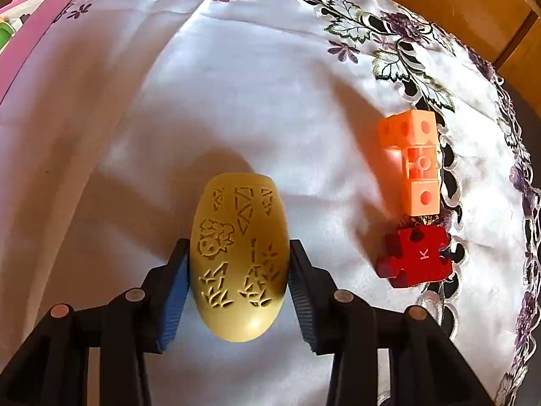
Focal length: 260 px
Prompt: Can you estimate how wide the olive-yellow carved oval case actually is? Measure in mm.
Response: 41 millimeters

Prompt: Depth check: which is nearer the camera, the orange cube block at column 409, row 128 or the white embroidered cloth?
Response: The orange cube block

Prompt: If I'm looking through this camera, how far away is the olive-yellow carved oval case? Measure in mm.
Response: 102 millimeters

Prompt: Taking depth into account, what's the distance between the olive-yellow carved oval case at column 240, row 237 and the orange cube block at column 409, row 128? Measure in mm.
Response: 109 millimeters

